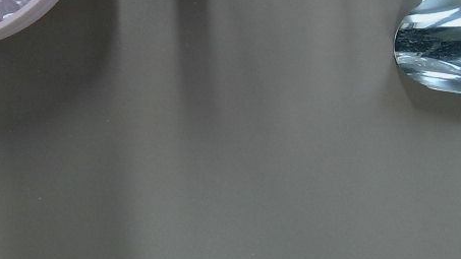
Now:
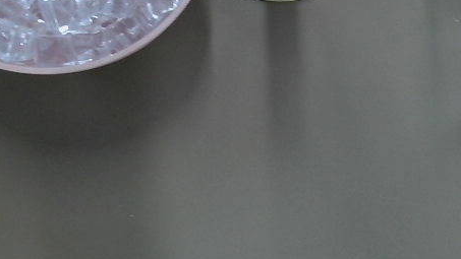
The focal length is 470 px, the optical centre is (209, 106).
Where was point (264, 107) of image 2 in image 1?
[174, 83]
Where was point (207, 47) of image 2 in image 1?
[115, 24]
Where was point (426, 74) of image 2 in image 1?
[339, 46]
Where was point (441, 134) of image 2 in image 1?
[354, 106]
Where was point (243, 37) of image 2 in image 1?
[152, 13]
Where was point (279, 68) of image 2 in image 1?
[189, 44]
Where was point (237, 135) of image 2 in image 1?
[148, 113]
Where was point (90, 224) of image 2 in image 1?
out of view
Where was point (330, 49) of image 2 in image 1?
[240, 23]
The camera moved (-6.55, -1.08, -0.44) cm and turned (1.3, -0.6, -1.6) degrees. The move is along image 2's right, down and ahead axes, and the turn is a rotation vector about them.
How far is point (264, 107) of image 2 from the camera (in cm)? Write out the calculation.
In image 1: (174, 83)
Lens distortion: small
With the camera's turn undone = (174, 83) rotated by (-1.3, 0.6, 1.6) degrees = (179, 93)
Parallax in x = 179 - 264 = -85 px
Pixels from centre = 179 - 209 = -30 px
Depth = (focal length * move right - pixels from centre * move ahead) / parallax = (470 * (-6.55) - (-30) * (-0.44)) / (-85) = (-3078.5 - 13.2) / (-85) = -3091.7 / (-85) = 36.4 cm
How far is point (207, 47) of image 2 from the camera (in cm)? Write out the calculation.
In image 1: (115, 24)
Lens distortion: small
With the camera's turn undone = (115, 24) rotated by (-1.3, 0.6, 1.6) degrees = (123, 33)
Parallax in x = 123 - 207 = -84 px
Pixels from centre = 123 - 209 = -86 px
Depth = (focal length * move right - pixels from centre * move ahead) / parallax = (470 * (-6.55) - (-86) * (-0.44)) / (-84) = (-3078.5 - 37.84) / (-84) = -3116.34 / (-84) = 37.1 cm
